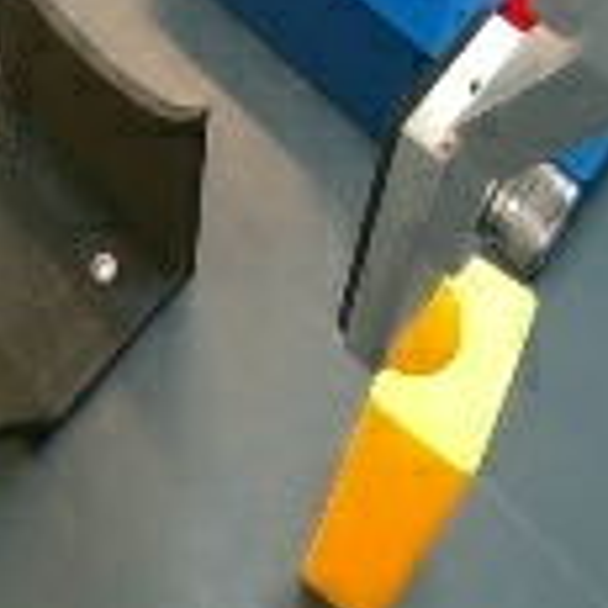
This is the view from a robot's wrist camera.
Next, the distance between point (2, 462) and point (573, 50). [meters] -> ~0.249 meters
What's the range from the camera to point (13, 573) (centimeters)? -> Estimated at 27.8 centimeters.
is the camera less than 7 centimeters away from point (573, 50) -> no
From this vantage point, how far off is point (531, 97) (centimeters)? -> I'd estimate 10.4 centimeters.
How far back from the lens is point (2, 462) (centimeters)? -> 29.4 centimeters from the camera.
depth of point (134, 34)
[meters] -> Estimated at 0.395 meters.
